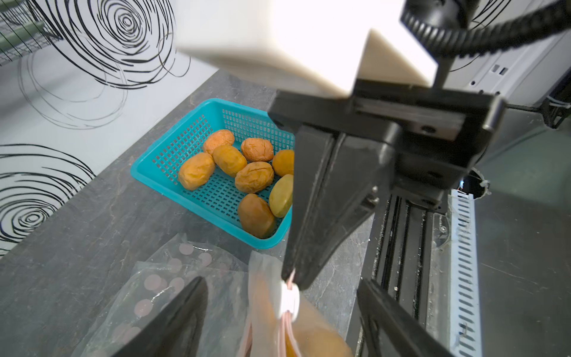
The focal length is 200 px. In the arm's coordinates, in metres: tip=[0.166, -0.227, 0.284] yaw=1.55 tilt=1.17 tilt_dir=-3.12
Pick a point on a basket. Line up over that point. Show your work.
Basket: at (213, 201)
Going straight down, the gripper lands at: (284, 295)
Gap right in the image: about -0.188 m
Gap up in the image: about 0.239 m
Image right, in the arm's axes = (cos(yaw), sin(yaw)) = (cos(1.55), sin(1.55)) = (0.021, 1.000)
Image up, in the arm's axes = (-sin(yaw), cos(yaw)) = (-1.000, 0.021)
Move = gap right * image right + gap up * image up = -0.188 * (0.021, 1.000) + 0.239 * (-1.000, 0.021) = (-0.243, -0.183) m
Target = tip + move = (0.166, -0.227) + (-0.243, -0.183) = (-0.077, -0.410) m
Distance to move = sqrt((-0.243)^2 + (-0.183)^2) = 0.304 m
Lined up already (within 0.02 m)? 0.304 >= 0.02, so no
